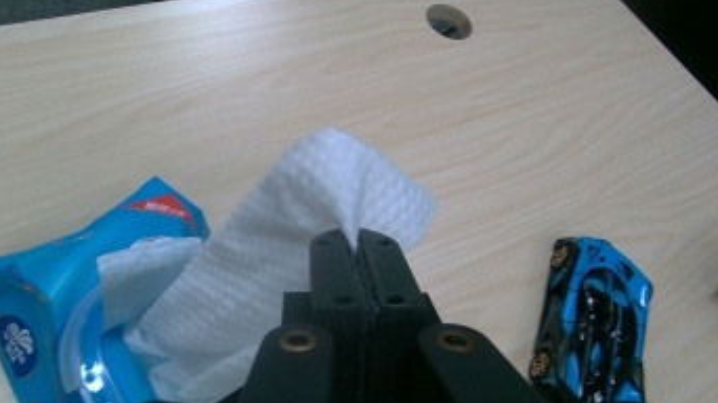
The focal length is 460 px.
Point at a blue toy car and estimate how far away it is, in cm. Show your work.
Position in the image: (586, 366)
Edges: (539, 325), (644, 334)
Span in pixels = √((644 - 539)² + (334 - 325)²) = 105 px
True span ≈ 6.8 cm
Distance from the camera = focal length × true span / span in pixels = 460 × 6.8 / 105 = 29.8 cm
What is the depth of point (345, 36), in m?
0.409
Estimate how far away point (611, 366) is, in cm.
29.0
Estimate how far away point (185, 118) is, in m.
0.337
